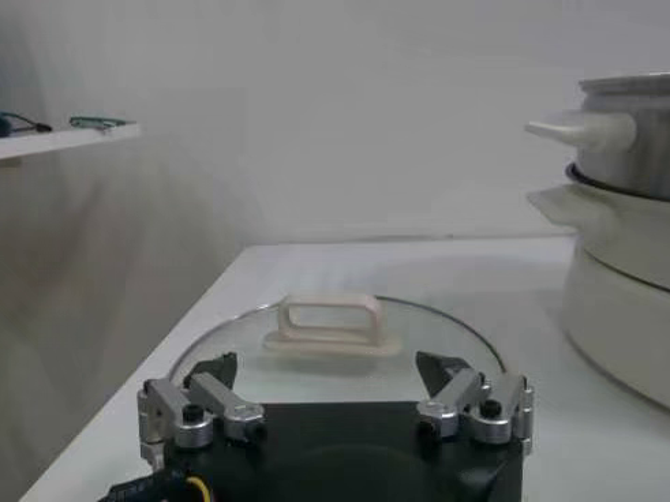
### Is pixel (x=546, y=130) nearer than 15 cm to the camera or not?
No.

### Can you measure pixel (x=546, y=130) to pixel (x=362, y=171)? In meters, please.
0.377 m or so.

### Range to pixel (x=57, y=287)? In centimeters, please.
About 81.1 cm from the camera.

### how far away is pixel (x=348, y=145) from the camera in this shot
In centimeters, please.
Pixel (x=348, y=145) sits about 68.2 cm away.

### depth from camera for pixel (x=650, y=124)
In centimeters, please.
Roughly 28.5 cm from the viewpoint.

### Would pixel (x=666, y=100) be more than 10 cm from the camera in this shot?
Yes.

